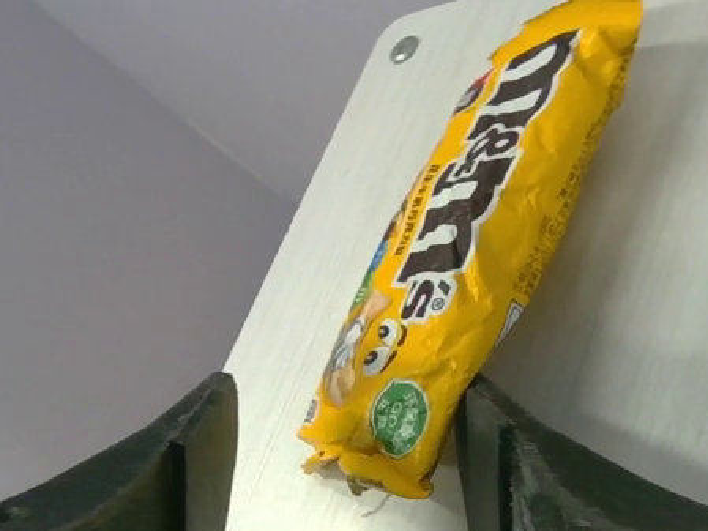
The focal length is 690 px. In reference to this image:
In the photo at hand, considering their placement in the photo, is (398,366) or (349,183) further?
(349,183)

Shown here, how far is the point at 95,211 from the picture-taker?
0.71 metres

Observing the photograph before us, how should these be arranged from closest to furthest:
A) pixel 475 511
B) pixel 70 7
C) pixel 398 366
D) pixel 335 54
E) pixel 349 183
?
1. pixel 475 511
2. pixel 398 366
3. pixel 349 183
4. pixel 335 54
5. pixel 70 7

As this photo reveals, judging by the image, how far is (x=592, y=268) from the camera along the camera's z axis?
0.15m

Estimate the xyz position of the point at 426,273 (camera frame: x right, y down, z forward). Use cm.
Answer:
(1.6, 0.2, 15.3)

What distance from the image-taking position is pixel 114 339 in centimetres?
72.9

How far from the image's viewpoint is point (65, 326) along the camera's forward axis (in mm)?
696

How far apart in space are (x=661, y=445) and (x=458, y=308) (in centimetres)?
4.6

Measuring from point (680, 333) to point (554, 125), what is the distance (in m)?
0.05

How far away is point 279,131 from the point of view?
26.21 inches

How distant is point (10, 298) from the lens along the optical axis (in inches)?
25.95

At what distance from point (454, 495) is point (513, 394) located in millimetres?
26

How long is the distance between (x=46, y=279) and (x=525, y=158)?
2.074 ft

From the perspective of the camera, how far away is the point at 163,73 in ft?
2.19

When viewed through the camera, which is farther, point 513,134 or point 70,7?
point 70,7

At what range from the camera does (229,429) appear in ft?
0.45

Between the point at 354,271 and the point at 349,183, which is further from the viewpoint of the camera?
the point at 349,183

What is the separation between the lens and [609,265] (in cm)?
15.1

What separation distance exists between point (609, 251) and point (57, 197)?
2.092 feet

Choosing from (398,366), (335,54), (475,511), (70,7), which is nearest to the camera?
(475,511)

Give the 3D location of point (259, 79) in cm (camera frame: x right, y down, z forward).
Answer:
(-8.0, -15.6, 58.9)

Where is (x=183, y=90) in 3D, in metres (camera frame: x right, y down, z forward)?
(-0.167, -0.171, 0.684)

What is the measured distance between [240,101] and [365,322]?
52.2cm
